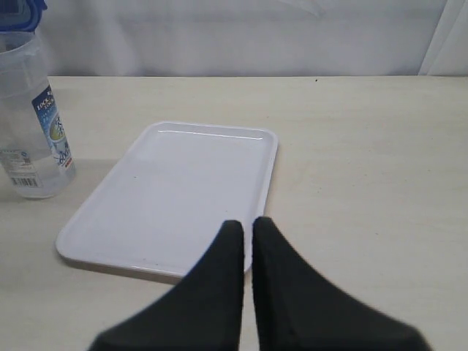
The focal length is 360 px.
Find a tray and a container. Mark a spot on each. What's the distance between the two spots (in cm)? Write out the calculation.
Tray: pixel (175, 197), depth ≈ 41.8 cm
Container: pixel (33, 125), depth ≈ 38.3 cm
Gap across the image ≈ 16.5 cm
Depth gap = 41.8 - 38.3 = 3.5 cm
Straight-line distance = √(gap across the image² + depth gap²) = √(16.5² + 3.5²) = 16.9 cm
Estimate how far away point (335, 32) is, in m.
0.657
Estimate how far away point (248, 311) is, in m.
0.306
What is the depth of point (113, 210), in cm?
40.3
